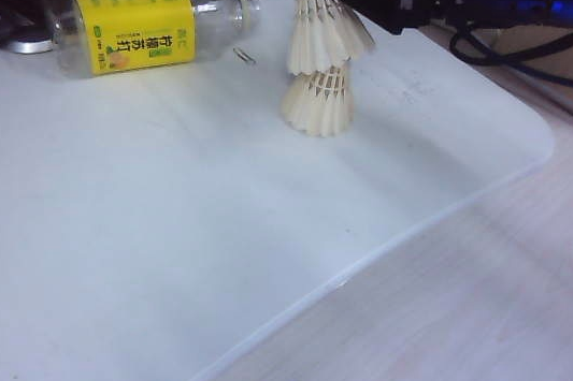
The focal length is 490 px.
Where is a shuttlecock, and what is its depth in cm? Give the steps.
Pixel: (316, 104)
Edges: (282, 107), (351, 97)
Size in the image = √((351 − 282)² + (107 − 97)²) = 70 px
Physical size ≈ 5.6 cm
Distance = focal length × physical size / size in the image = 490 × 5.6 / 70 = 39.2 cm
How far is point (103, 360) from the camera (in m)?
0.260
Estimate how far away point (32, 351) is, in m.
0.256
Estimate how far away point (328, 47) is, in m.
0.344
